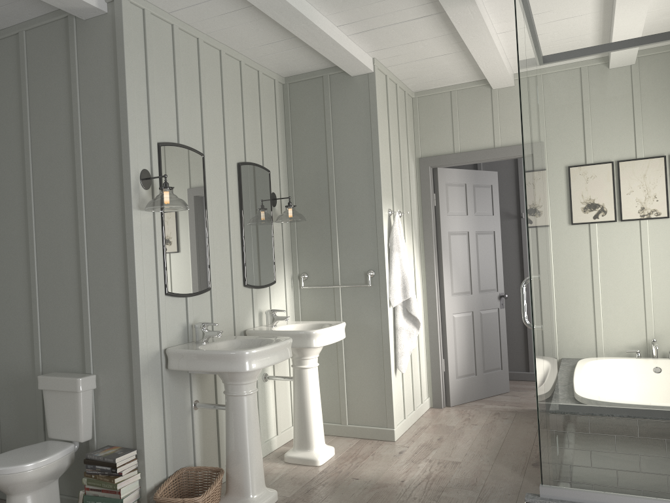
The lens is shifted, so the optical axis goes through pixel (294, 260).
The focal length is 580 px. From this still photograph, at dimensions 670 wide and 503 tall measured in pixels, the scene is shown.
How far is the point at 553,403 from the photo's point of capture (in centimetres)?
200

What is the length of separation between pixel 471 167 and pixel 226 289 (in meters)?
3.59

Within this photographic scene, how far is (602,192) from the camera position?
192 centimetres

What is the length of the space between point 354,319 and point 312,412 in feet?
2.68

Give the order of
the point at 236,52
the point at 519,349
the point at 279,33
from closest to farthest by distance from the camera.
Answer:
the point at 279,33 → the point at 236,52 → the point at 519,349

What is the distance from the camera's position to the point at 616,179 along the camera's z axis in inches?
75.0

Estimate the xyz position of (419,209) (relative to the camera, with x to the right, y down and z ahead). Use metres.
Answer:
(1.11, -0.45, 5.10)

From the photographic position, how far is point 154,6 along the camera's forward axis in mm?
3191

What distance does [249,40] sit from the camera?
3.76 m

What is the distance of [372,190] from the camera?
4.24m

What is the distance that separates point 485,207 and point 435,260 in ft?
2.67

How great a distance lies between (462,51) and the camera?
4.16 meters

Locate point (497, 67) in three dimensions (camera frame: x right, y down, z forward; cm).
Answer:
(150, -142, 426)

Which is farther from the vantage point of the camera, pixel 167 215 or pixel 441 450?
pixel 441 450

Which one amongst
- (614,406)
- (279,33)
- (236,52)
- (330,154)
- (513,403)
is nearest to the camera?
(614,406)

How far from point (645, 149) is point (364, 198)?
2.48 m

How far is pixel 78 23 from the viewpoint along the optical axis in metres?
3.13

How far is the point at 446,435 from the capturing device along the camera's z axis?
4.26 metres

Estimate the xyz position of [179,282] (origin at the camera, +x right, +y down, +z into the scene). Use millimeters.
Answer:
(-648, 124, 3260)

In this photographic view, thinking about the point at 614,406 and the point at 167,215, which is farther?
the point at 167,215

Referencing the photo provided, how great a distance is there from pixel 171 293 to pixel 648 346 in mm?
2249

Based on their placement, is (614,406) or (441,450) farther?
(441,450)

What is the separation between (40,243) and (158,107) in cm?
103
